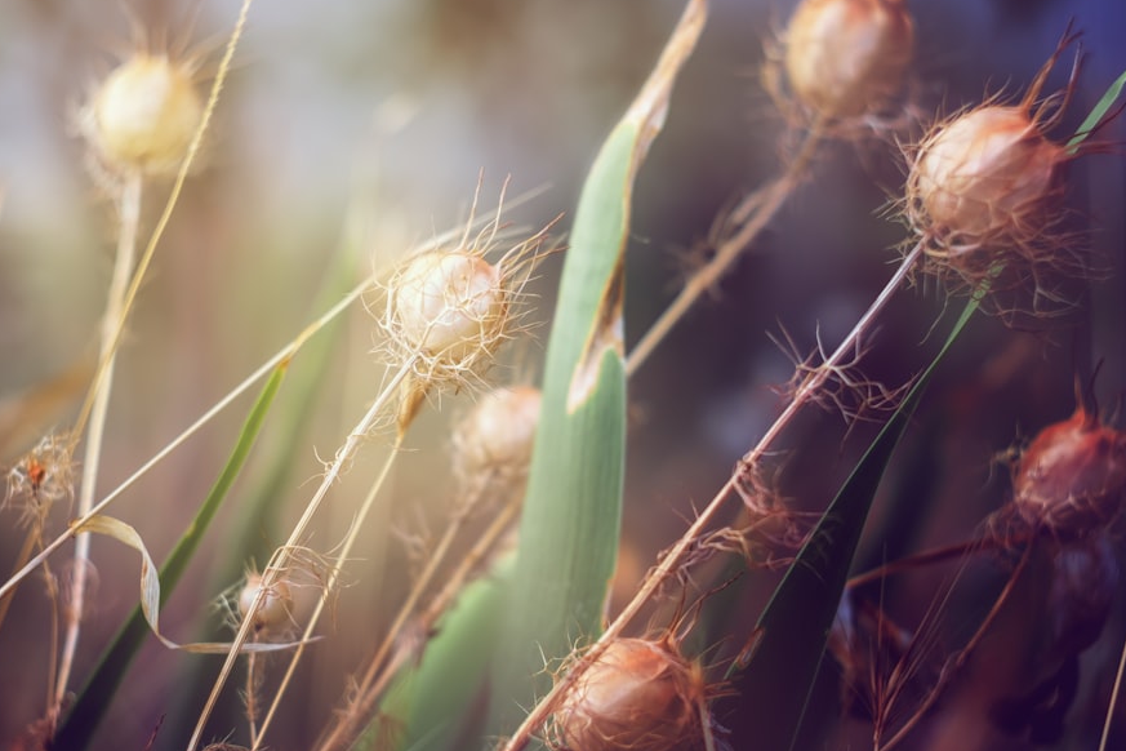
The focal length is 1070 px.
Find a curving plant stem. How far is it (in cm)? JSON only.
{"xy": [98, 420], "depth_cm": 19.6}
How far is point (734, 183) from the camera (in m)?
0.21
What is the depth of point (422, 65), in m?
0.21
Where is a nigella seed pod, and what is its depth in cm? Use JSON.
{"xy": [631, 718], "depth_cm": 14.2}
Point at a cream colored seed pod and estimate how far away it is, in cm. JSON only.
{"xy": [984, 180], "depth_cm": 14.4}
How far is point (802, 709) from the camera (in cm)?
16.1
